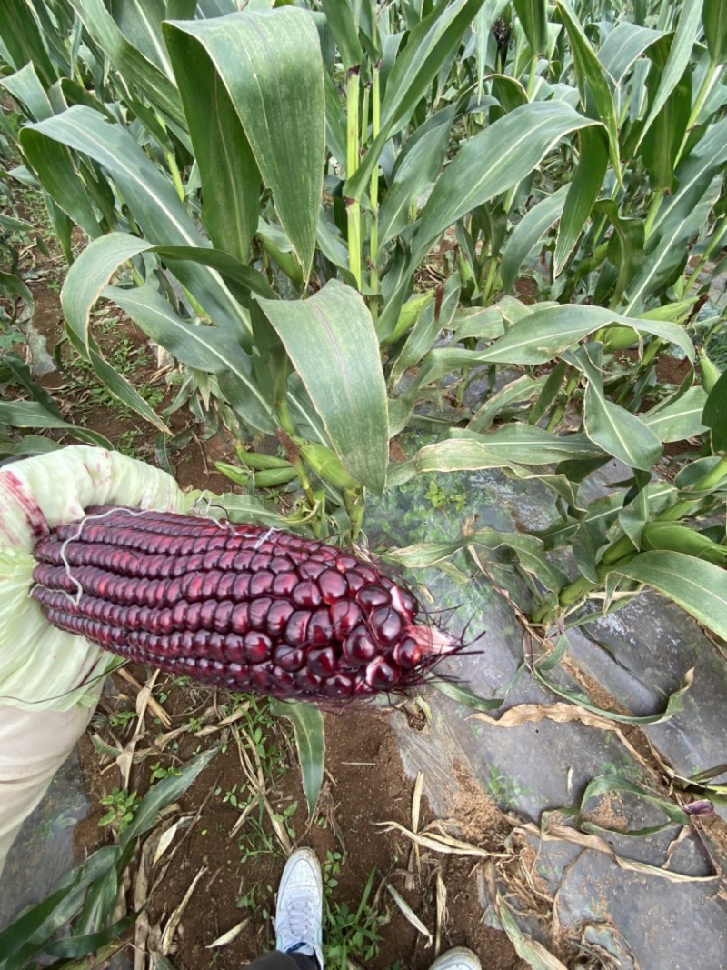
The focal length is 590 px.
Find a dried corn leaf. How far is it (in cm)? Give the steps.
Position in the image: (607, 849)
Edges: (520, 825), (710, 882)
Size in pixels = √((710 − 520)² + (882 − 825)²) = 198 px
Physical size ≈ 26.3 cm
Distance from the camera = focal length × physical size ÷ size in pixels = 590 × 26.3 ÷ 198 = 78.4 cm
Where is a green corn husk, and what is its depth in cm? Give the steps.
Position in the image: (257, 476)
Edges: (217, 469), (295, 477)
Size in pixels = √((295 − 217)² + (477 − 469)²) = 78 px
Physical size ≈ 12.1 cm
Distance from the camera = focal length × physical size ÷ size in pixels = 590 × 12.1 ÷ 78 = 91.5 cm
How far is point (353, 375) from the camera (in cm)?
44.9
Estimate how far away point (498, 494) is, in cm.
106.3
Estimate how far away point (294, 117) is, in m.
0.425
